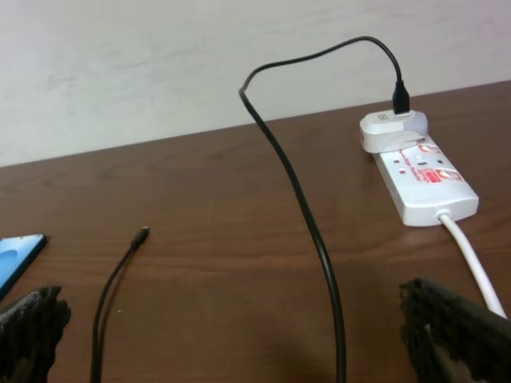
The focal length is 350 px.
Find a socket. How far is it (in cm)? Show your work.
Position in the image: (430, 189)
Edge pixels: (392, 198), (456, 170)
Apparent size = sqrt((456 - 392)**2 + (198 - 170)**2) = 70 px
True size ~ 6.8 cm
Distance from the camera = focal length * true size / apparent size = 350 * 6.8 / 70 = 34.0 cm
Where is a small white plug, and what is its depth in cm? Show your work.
Position in the image: (392, 132)
Edge pixels: (361, 134), (427, 125)
Apparent size = sqrt((427 - 361)**2 + (134 - 125)**2) = 67 px
True size ~ 7.0 cm
Distance from the camera = focal length * true size / apparent size = 350 * 7.0 / 67 = 36.6 cm
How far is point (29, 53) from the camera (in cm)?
58.6
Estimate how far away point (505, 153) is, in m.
0.380
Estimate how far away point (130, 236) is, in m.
0.417
